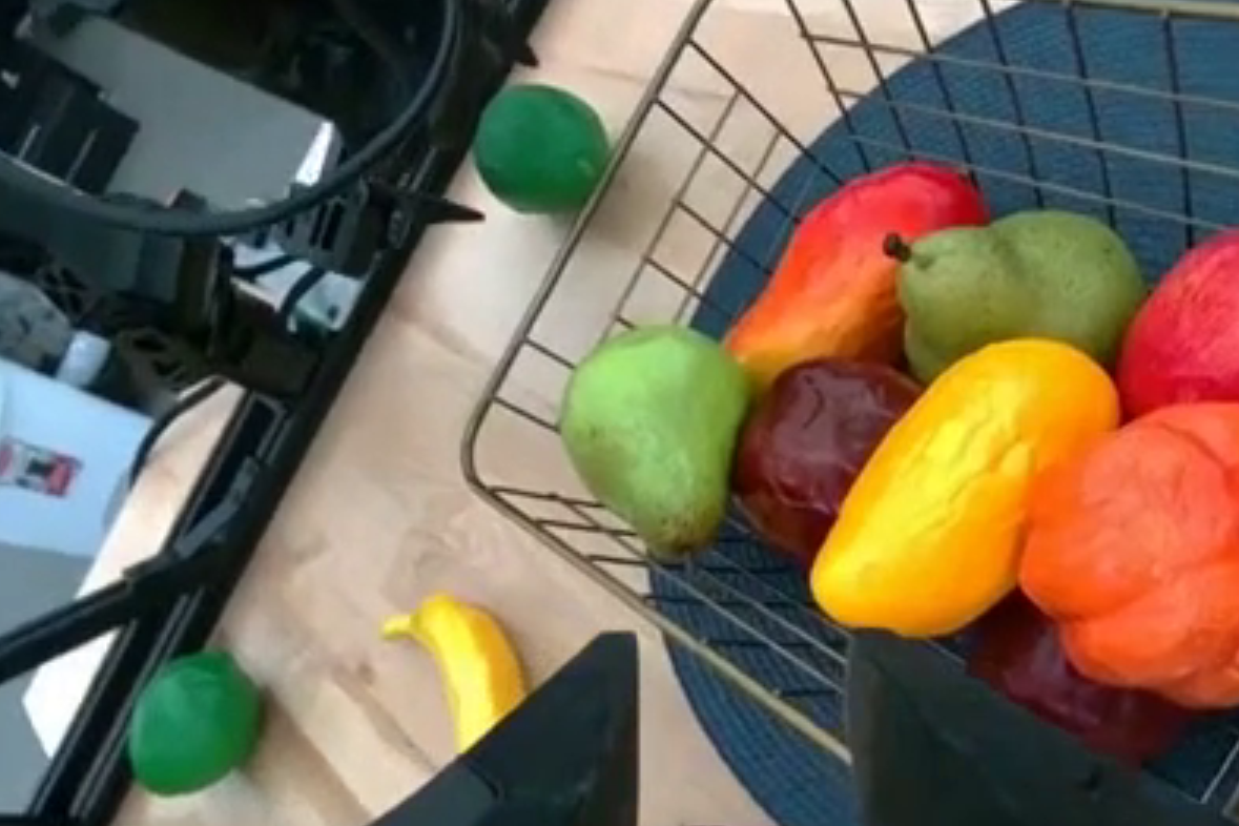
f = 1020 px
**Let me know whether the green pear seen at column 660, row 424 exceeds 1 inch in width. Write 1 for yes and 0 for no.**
1

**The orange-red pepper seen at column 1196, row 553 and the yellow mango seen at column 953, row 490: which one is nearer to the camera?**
orange-red pepper

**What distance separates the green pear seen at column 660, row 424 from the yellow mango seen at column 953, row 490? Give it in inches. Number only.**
4.5

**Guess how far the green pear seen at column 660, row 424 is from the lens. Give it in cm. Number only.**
36.2

